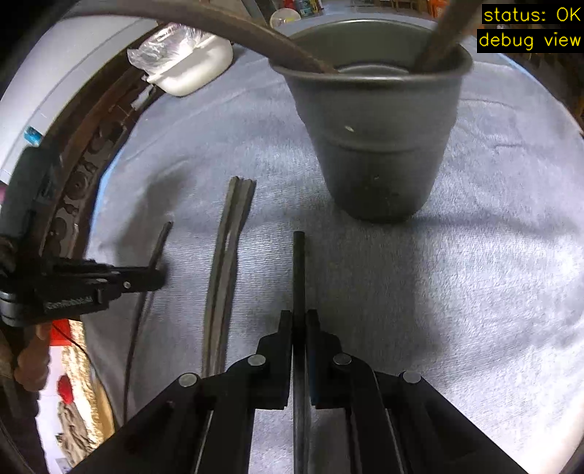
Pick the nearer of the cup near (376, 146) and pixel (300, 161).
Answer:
The cup near (376, 146).
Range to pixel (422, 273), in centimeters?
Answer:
Around 11.5cm.
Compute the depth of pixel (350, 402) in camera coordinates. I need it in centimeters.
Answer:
Around 6.4cm.
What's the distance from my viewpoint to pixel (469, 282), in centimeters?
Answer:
Around 10.3cm.
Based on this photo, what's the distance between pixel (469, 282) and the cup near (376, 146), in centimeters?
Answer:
Around 9.8cm.
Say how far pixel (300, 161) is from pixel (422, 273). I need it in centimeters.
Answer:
Around 12.1cm.
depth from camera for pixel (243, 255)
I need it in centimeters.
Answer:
Around 15.4cm.
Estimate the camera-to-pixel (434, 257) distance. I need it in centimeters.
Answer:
Around 11.5cm.
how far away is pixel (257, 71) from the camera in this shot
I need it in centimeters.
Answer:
Around 25.1cm.
